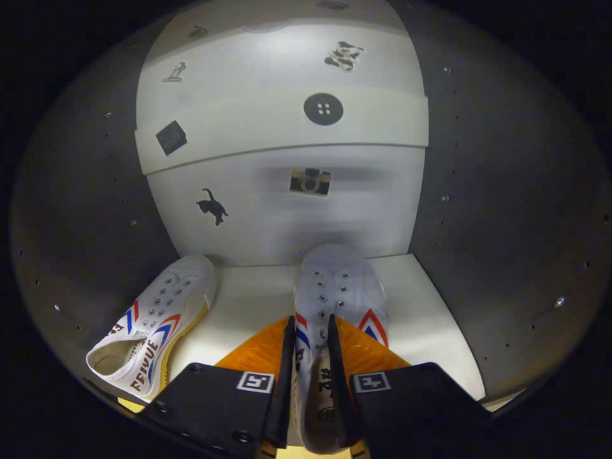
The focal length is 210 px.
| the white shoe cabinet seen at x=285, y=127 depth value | 0.201 m |
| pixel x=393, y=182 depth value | 0.234 m |
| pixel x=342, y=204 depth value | 0.255 m |
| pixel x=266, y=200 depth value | 0.254 m |
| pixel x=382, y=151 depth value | 0.213 m |
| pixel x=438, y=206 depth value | 0.201 m |
